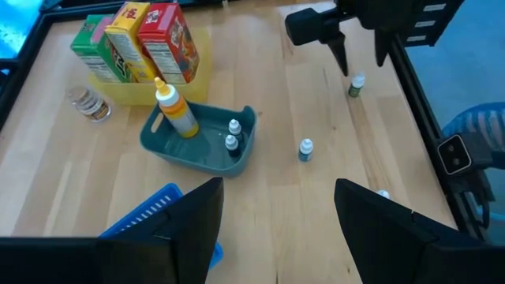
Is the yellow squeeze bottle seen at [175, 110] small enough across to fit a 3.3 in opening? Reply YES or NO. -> YES
